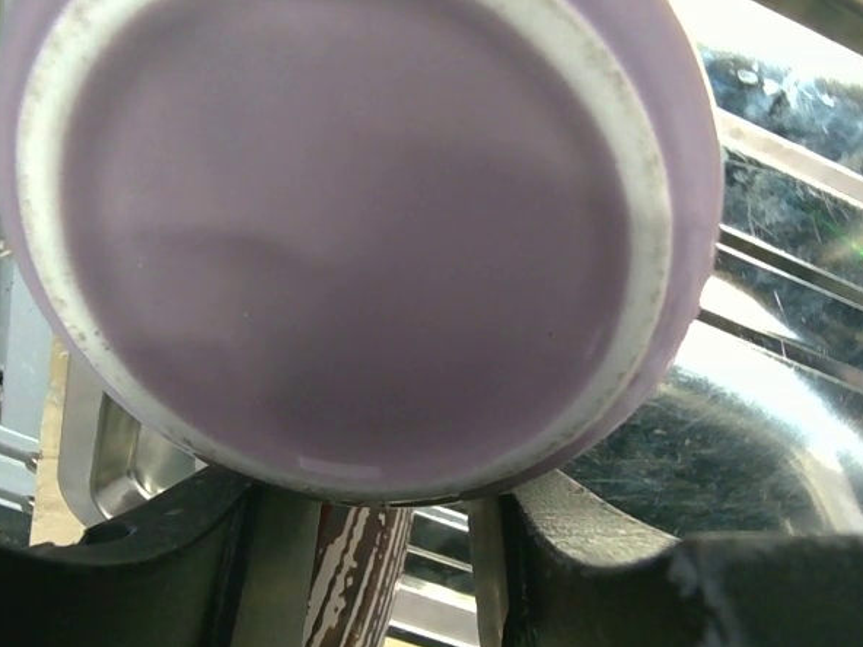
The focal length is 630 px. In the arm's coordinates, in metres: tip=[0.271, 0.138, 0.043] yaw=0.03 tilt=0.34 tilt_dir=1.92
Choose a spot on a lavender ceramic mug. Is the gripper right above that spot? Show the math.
Lavender ceramic mug: pixel (359, 158)
Where the gripper would land: (410, 338)
Gap right in the picture ≈ 0.005 m, after correcting for the viewing angle (in raw pixels, the point is left of the landing spot)
Gap up in the picture ≈ 0.076 m
Picture right, in the arm's axes = (cos(yaw), sin(yaw)) = (cos(0.03), sin(0.03)) = (1.000, 0.030)
Picture up, in the arm's axes = (-sin(yaw), cos(yaw)) = (-0.030, 1.000)
Move = gap right × picture right + gap up × picture up = 0.005 × (1.000, 0.030) + 0.076 × (-0.030, 1.000) = (0.003, 0.076) m
Target = tip + move = (0.271, 0.138) + (0.003, 0.076) = (0.274, 0.214) m
Distance to move = √(0.003² + 0.076²) = 0.076 m
Lined up (within 0.02 m)? 0.076 ≥ 0.02, so no
